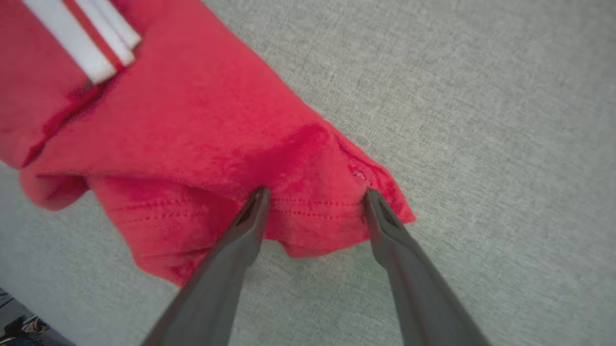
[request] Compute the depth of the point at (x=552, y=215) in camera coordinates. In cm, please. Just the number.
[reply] 11
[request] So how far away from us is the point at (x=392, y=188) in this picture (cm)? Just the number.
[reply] 10
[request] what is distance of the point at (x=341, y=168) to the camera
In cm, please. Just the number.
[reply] 9
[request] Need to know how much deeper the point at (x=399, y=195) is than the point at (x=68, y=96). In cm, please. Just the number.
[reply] 4
